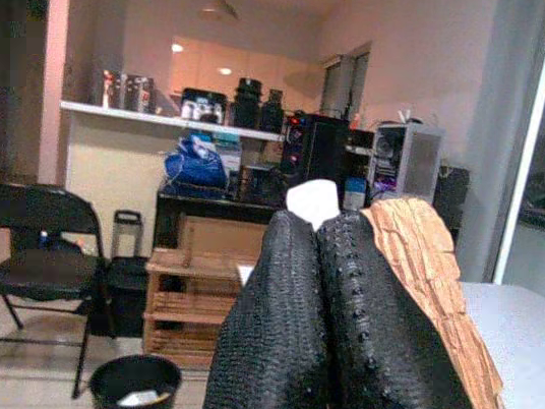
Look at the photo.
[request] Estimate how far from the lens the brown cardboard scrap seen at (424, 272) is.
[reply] It's 12.8 centimeters away.
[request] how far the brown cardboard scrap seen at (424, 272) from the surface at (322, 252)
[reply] Straight line: 6.1 centimeters.
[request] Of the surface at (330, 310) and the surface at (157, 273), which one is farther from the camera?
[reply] the surface at (157, 273)
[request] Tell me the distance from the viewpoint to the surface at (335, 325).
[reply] That's 6.5 centimeters.
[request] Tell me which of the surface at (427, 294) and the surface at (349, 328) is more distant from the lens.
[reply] the surface at (427, 294)
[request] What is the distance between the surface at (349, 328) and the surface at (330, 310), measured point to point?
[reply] It's about 0.5 centimeters.
